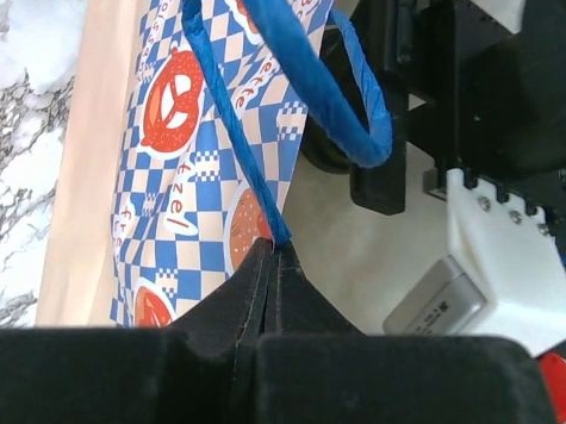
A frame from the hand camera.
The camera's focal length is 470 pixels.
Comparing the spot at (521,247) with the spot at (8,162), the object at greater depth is the spot at (8,162).
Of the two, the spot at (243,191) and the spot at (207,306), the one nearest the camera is the spot at (207,306).
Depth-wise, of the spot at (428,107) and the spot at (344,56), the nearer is the spot at (428,107).
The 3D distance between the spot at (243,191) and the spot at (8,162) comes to 32 centimetres.
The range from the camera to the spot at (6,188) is 40 centimetres.
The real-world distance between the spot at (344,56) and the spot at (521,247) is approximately 12 centimetres.
